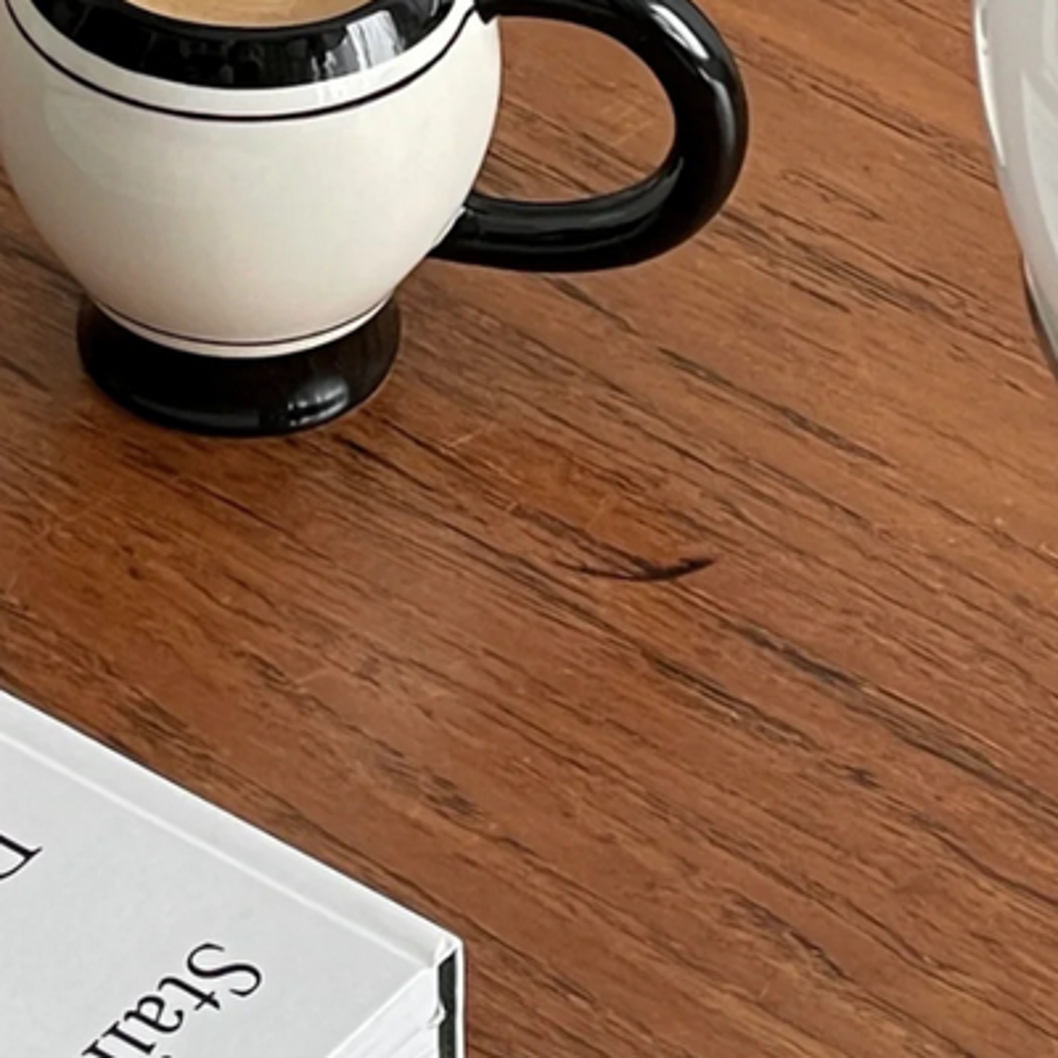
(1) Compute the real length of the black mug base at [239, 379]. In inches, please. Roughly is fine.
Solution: About 2 inches.
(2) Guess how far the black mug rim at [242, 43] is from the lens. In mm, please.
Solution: Its depth is about 816 millimeters.
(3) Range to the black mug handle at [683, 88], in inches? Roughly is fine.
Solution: Looks like 33 inches.
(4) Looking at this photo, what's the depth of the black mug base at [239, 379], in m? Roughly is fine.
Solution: Somewhere near 0.87 meters.
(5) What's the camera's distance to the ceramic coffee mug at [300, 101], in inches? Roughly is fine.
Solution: About 32 inches from the camera.
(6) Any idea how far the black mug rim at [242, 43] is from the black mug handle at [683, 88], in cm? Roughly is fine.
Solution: ~8 centimeters
